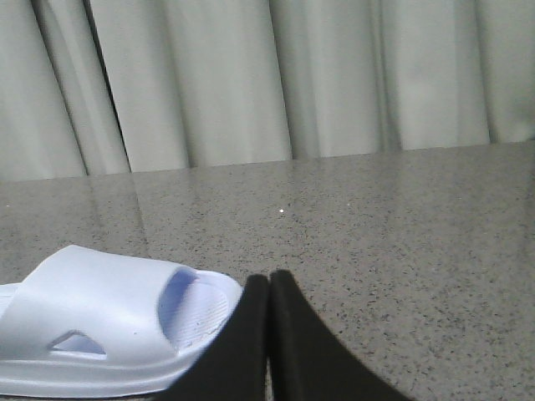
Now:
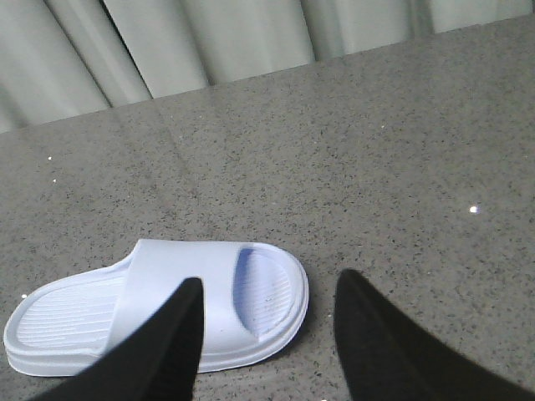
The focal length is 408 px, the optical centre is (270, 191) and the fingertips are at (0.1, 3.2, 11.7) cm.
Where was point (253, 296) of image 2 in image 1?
[184, 321]
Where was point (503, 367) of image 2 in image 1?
out of view
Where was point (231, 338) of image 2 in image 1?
[144, 345]
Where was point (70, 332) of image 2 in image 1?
out of view
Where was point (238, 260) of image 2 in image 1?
[173, 277]
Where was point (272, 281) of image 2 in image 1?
[210, 306]
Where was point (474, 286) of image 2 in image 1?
[431, 332]
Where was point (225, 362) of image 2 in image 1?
[131, 384]
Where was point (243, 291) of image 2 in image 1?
[174, 317]
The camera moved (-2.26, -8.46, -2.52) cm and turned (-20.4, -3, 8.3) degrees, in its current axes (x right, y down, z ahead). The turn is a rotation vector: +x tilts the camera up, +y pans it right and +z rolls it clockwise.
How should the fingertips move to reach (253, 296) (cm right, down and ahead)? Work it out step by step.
In image 1: (184, 321)
Lens distortion: small
Corrected for the turn = (184, 321) rotated by (20.4, 3, -8.3) degrees = (218, 180)
Shift in y = 180 - 296 = -116 px
Pixels from centre = 180 - 191 = -11 px
Depth = (focal length * move down - pixels from centre * move ahead) / shift = (408 * (-8.46) - (-11) * (-2.52)) / (-116) = (-3451.68 - 27.72) / (-116) = -3479.4 / (-116) = 30.0 cm
Right of the camera = (x - centre x) * depth / focal length = (253 - 270) * 30.0 / 408 = -1.2 cm
Down from the camera = (y - centre y) * depth / focal length = (296 - 191) * 30.0 / 408 = 7.7 cm
From the fingertips = (right, down, depth) - fingertips = (-1.2, 7.7, 30.0) - (0.1, 3.2, 11.7) = (-1.3, 4.5, 18.3) cm
Between the fingers? no
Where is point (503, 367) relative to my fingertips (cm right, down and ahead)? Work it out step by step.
In image 1: out of view, so can't triangulate
Estimated depth ~ 23.5 cm
Right of the camera ~ 13.3 cm
Down from the camera ~ 10.0 cm
From the fingertips = (right, down, depth) - fingertips = (13.3, 10.0, 23.5) - (0.1, 3.2, 11.7) = (13.2, 6.8, 11.8) cm
Between the fingers? no
